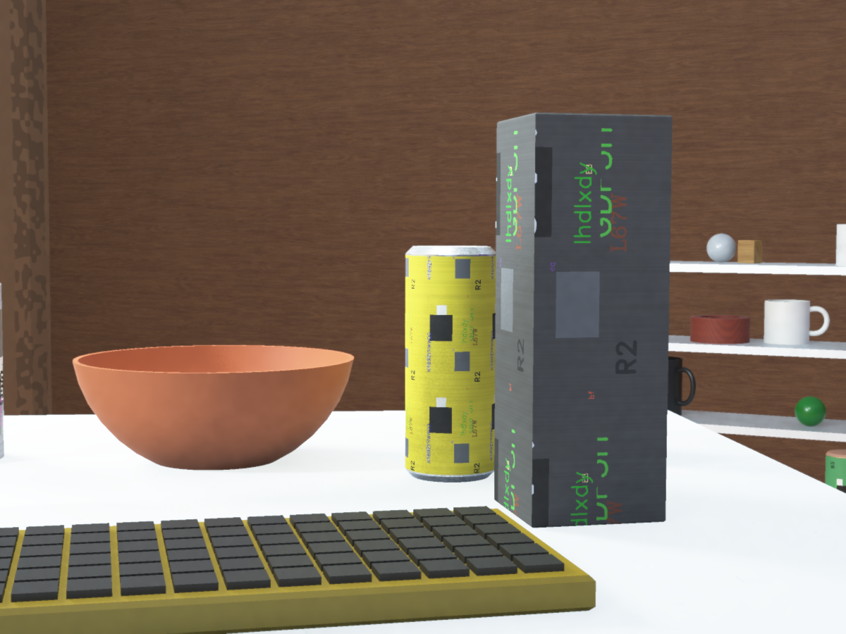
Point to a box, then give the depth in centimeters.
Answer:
[582, 318], 67.6 centimeters

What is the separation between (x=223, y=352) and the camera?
0.944m

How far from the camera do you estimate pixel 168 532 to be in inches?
23.28

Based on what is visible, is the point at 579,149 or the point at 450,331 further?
the point at 450,331

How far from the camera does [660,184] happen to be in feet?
2.230

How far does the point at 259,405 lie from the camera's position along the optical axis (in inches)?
31.22

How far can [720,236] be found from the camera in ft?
8.963

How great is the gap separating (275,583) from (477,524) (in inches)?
4.74

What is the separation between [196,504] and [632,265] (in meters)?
0.258

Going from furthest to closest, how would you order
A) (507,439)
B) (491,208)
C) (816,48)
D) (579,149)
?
(491,208) → (816,48) → (507,439) → (579,149)

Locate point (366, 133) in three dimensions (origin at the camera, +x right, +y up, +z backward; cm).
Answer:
(-18.9, 61.8, -469.5)

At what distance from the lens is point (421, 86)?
4.597m

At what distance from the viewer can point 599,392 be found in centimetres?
68.0

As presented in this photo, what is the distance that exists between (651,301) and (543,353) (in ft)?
0.198

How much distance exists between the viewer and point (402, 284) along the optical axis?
4671 mm

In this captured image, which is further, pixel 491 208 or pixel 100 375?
pixel 491 208

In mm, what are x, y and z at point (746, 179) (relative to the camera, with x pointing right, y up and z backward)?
(963, 411, -4154)

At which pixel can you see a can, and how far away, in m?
(450, 363), 0.785 m

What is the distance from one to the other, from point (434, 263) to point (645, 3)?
3.654m
